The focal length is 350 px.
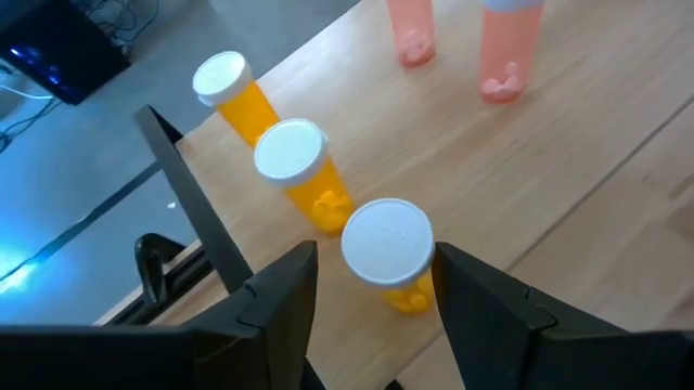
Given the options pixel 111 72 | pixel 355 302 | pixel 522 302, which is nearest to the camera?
pixel 522 302

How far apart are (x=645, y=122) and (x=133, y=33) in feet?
9.714

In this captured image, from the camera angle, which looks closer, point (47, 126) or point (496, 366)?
point (496, 366)

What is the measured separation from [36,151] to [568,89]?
276.1 centimetres

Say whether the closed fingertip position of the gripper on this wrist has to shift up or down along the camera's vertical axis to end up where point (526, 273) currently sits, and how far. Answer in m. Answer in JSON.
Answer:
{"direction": "down", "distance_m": 0.041}

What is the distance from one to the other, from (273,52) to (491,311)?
2.019 metres

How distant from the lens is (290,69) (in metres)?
0.241

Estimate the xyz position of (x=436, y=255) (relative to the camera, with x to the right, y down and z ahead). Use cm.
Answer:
(2.5, 1.7, 10.2)

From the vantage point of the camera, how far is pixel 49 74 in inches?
80.77

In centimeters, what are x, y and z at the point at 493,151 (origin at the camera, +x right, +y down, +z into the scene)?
(7.1, -2.3, 17.2)

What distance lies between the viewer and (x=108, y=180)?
1.786 m

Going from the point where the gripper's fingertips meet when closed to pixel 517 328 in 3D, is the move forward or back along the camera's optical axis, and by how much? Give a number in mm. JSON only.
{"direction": "back", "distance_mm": 45}

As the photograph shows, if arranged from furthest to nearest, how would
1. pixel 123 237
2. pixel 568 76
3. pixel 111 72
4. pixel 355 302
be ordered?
pixel 111 72 → pixel 123 237 → pixel 568 76 → pixel 355 302

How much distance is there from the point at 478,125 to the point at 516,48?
0.039 metres

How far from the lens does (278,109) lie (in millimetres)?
227

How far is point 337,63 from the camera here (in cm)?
23.1

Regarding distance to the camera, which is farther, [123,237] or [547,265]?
[123,237]

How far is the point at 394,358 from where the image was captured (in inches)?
5.61

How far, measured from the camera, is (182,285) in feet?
1.134

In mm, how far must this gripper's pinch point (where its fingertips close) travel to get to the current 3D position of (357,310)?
56

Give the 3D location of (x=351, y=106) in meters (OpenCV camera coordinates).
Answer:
(0.002, -0.055, 0.210)

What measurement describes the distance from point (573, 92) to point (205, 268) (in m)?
0.337

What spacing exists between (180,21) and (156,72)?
1.493ft

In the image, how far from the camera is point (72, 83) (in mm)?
2152

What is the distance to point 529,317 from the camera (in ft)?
0.208

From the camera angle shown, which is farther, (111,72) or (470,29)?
(111,72)

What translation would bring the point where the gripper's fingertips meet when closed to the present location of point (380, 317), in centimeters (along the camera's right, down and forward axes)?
(0.3, 3.3, 4.2)
